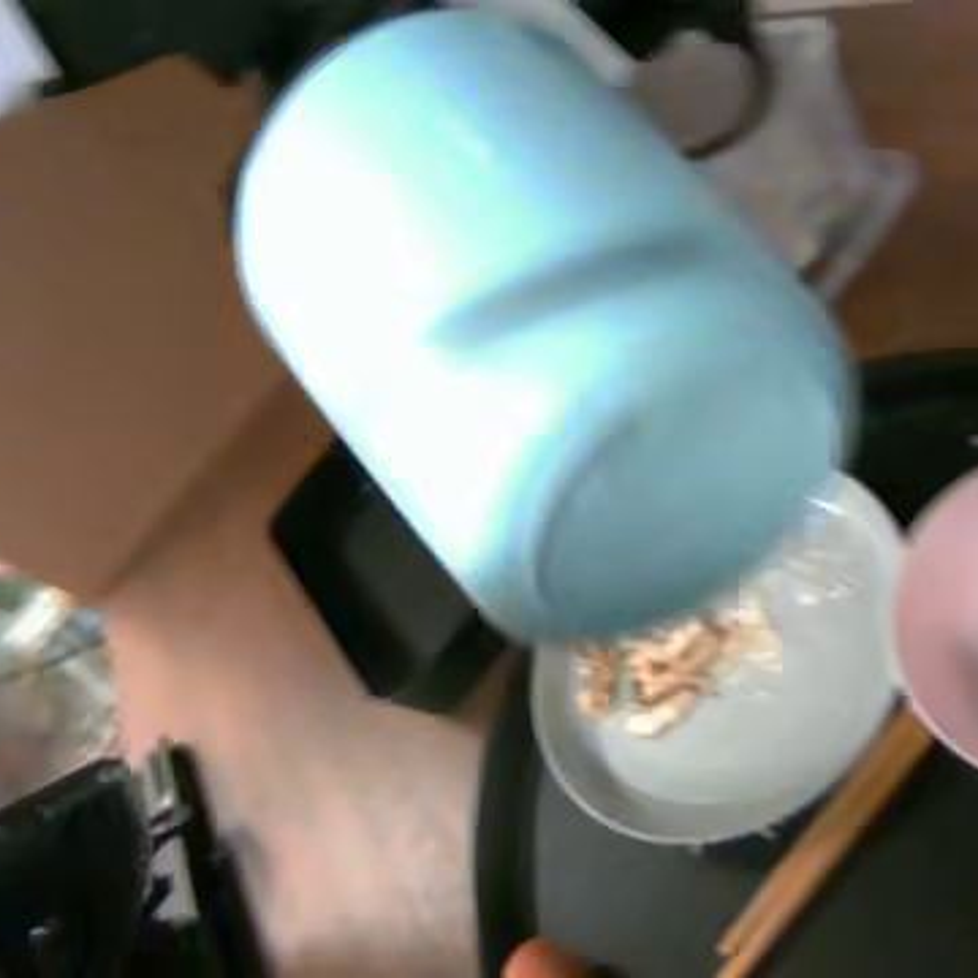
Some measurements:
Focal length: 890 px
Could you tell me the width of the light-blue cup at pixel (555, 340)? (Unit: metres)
0.061 metres, roughly.

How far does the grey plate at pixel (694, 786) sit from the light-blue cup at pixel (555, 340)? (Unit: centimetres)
Best guess: 30.7 centimetres.

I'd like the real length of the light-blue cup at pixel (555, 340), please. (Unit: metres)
I'd guess 0.100 metres.

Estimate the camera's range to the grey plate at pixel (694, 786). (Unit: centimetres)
It's roughly 37.4 centimetres from the lens.

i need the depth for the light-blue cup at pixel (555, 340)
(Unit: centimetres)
It's 10.9 centimetres away.

